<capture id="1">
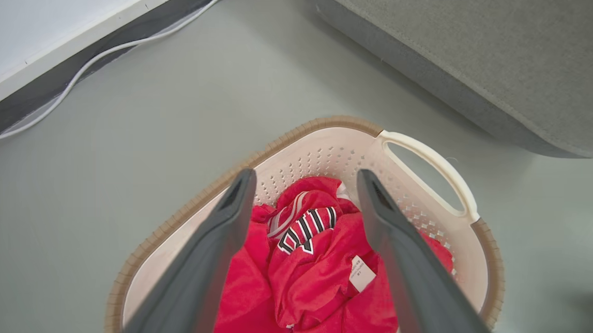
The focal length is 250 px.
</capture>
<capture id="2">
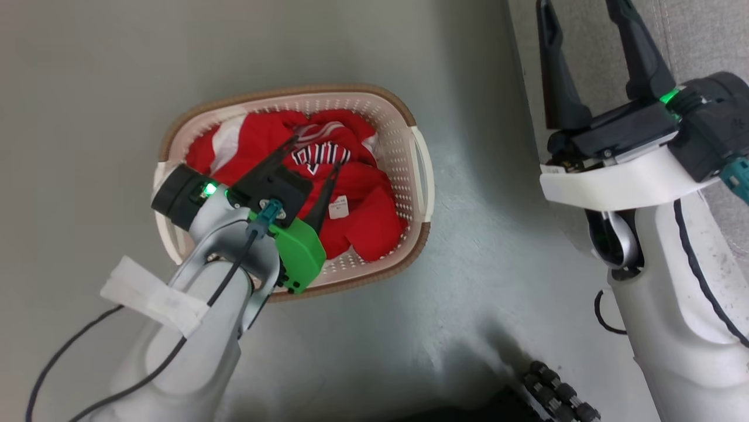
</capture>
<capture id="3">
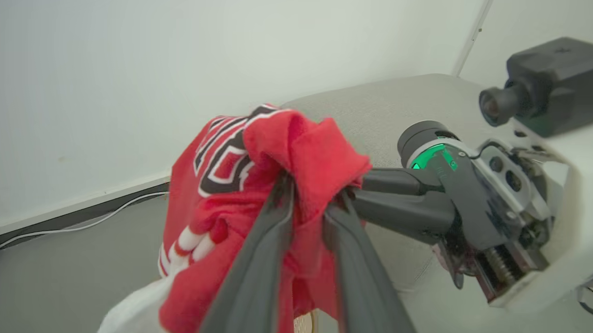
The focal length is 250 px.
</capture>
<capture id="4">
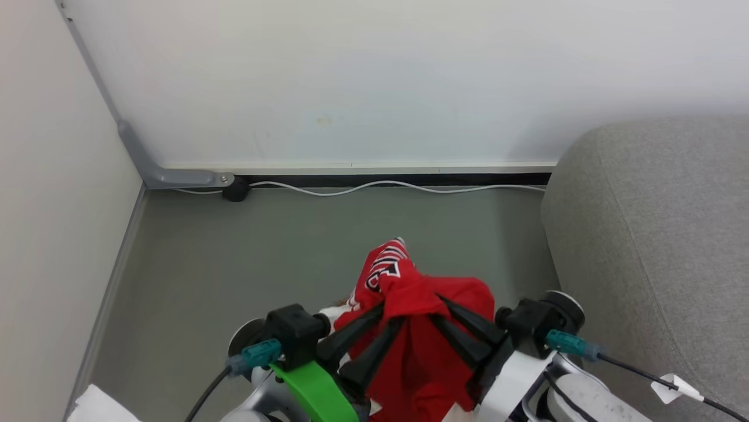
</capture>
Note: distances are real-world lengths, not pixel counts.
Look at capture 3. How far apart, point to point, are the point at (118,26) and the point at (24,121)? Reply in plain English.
Straight-line distance, the point at (118,26) to the point at (24,121): 244 millimetres.

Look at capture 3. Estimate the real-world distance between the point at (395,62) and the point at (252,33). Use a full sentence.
The segment joining the point at (395,62) and the point at (252,33) has a length of 643 millimetres.

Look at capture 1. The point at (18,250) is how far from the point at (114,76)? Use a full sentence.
In the real scene, the point at (114,76) and the point at (18,250) are separated by 252 millimetres, point to point.

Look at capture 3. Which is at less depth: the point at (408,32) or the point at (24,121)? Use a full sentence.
Comparing how far the point at (408,32) and the point at (24,121) are from the camera, the nearer is the point at (24,121).

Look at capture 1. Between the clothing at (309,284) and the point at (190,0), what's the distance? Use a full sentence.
The straight-line distance between the clothing at (309,284) and the point at (190,0) is 481 millimetres.

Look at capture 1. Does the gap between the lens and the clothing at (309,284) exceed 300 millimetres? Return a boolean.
False

